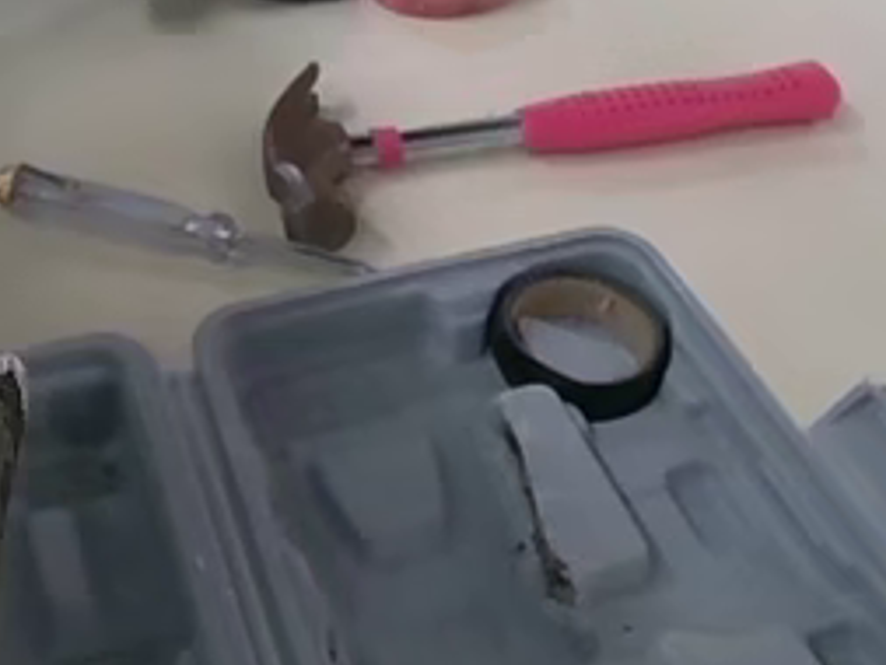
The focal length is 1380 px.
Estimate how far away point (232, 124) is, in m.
0.431
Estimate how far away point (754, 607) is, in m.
0.278
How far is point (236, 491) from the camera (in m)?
0.284
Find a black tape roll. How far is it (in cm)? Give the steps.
Pixel: (555, 295)
Edge pixels: (494, 300), (663, 377)
Apparent span = sqrt((663 - 494)**2 + (377 - 300)**2) = 186 px
Physical span ~ 4.4 cm
Distance from the camera = focal length * physical span / apparent span = 1380 * 4.4 / 186 = 32.6 cm
